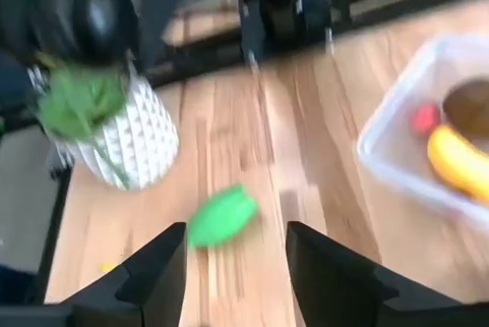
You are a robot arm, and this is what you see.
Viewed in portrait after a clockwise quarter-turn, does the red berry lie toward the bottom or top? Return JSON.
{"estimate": "bottom"}
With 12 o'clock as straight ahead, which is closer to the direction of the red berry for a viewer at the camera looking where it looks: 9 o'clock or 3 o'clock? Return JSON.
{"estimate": "3 o'clock"}
